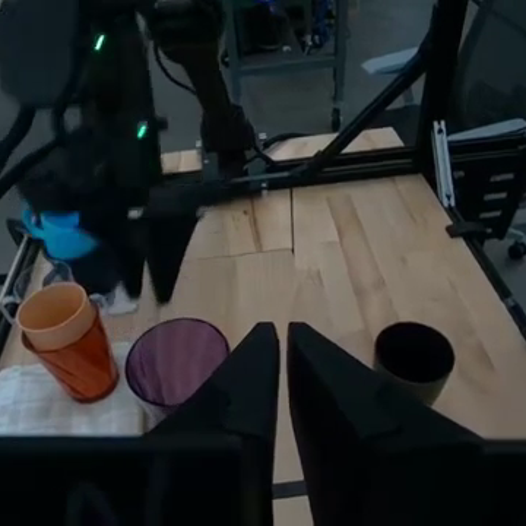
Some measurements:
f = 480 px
Input: Need the left-right offset of the orange cup at [67, 339] wrt the fingertips.
Output: Left by 20.1 cm.
Input: How far forward must the end effector still travel before its fingertips draw level with the orange cup at [67, 339]?
Output: 35.0 cm.
